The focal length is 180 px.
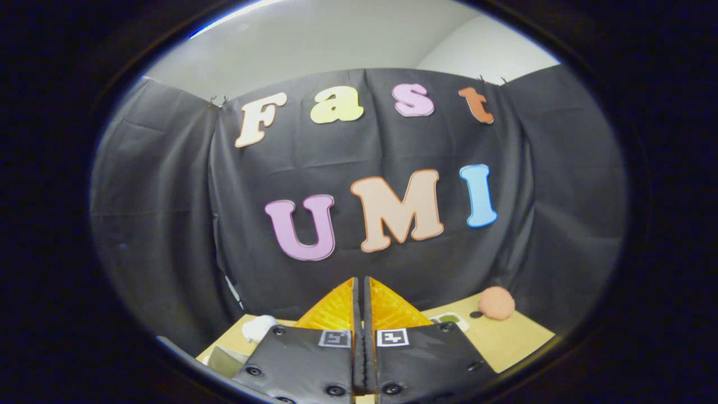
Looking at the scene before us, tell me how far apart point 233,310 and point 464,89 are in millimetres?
1931

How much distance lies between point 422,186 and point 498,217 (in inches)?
17.35

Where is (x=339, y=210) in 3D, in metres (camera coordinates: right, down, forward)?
(-0.102, 0.003, 0.734)

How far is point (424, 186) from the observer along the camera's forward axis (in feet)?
2.387

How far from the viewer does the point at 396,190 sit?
729 mm

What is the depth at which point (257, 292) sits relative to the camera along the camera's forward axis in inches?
29.04

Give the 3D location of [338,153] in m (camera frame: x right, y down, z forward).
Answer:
(-0.109, -0.266, 0.723)

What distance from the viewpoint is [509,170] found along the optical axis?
705 millimetres

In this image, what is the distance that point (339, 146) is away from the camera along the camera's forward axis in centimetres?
72.3

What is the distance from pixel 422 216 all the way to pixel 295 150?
2.078ft

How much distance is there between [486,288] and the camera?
27.74 inches

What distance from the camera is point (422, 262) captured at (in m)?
0.745

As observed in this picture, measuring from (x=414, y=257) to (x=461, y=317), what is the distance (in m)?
0.372

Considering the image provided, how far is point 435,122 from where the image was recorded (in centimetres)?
72.3

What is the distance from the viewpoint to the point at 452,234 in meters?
0.738

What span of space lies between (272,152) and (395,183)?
0.571 m

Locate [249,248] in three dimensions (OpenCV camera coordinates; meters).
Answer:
(-0.543, 0.213, 0.731)

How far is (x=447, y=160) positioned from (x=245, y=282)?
47.02 inches
